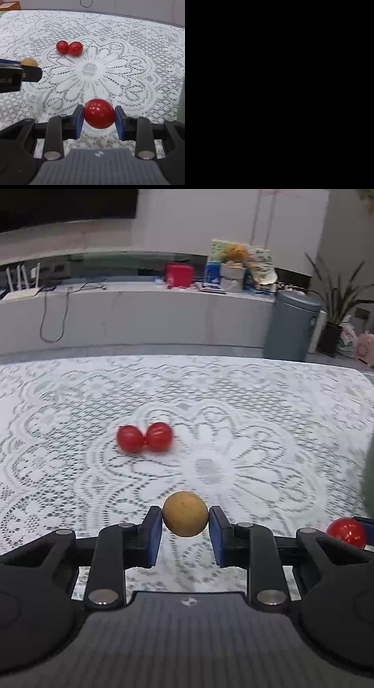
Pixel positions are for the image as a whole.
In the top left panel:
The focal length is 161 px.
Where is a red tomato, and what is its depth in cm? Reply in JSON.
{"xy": [99, 113], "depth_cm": 12.9}
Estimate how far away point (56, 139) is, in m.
0.070
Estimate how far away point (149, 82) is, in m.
0.284
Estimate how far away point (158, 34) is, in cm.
42.3
